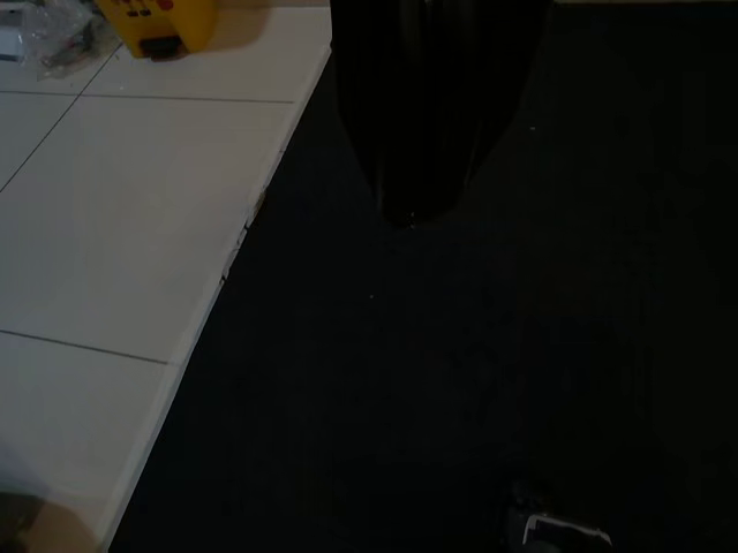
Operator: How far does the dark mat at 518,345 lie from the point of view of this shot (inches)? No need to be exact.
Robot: 15 in.
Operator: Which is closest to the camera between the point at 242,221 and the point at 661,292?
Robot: The point at 661,292.
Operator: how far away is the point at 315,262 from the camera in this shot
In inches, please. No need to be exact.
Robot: 18 in.
